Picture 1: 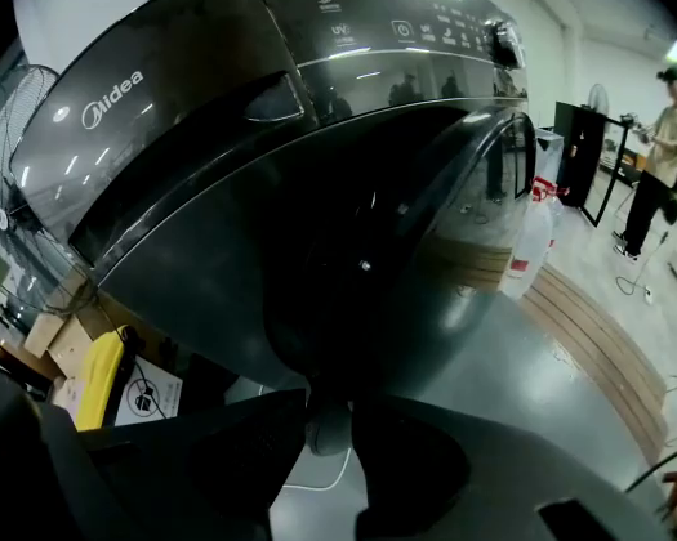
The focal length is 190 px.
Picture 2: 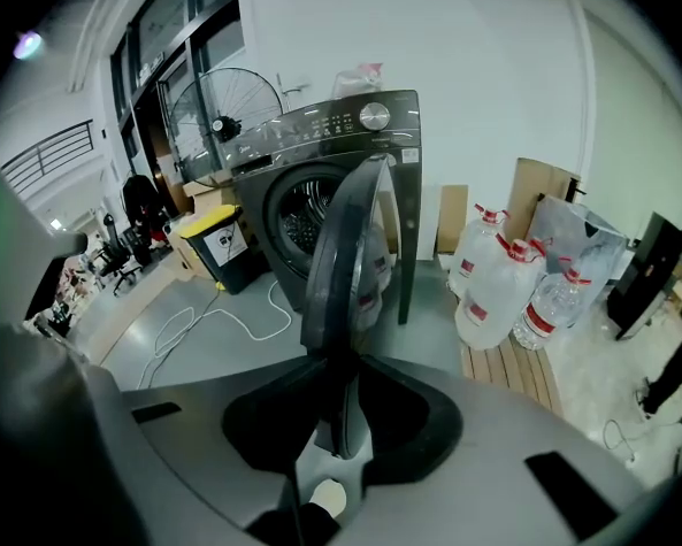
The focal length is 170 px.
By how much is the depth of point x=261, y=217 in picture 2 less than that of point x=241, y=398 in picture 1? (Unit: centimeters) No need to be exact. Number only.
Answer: 11
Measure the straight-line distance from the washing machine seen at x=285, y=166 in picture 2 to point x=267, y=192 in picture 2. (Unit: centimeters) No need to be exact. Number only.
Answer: 12
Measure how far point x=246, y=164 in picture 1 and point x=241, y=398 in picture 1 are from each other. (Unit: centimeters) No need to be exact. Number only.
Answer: 93
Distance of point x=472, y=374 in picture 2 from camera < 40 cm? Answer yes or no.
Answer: No.
